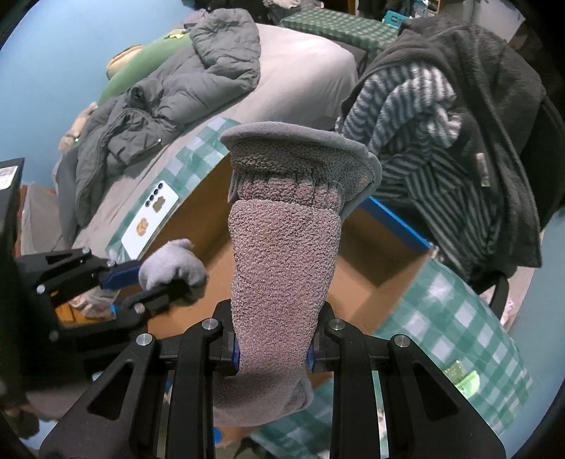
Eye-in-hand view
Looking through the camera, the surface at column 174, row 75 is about 73.5 centimeters away.
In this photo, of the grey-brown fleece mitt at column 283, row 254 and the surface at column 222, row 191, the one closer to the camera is the grey-brown fleece mitt at column 283, row 254.
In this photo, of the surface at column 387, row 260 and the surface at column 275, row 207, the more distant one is the surface at column 387, row 260.
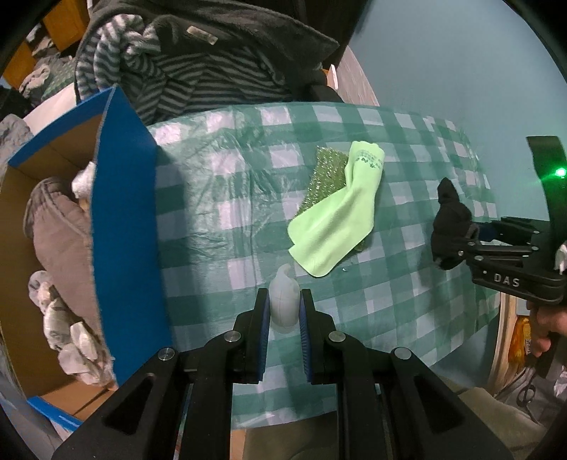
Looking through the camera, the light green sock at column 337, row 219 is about 19.6 centimeters away.
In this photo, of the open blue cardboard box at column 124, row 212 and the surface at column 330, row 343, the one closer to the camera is the surface at column 330, row 343.
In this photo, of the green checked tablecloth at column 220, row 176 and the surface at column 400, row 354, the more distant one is the green checked tablecloth at column 220, row 176.
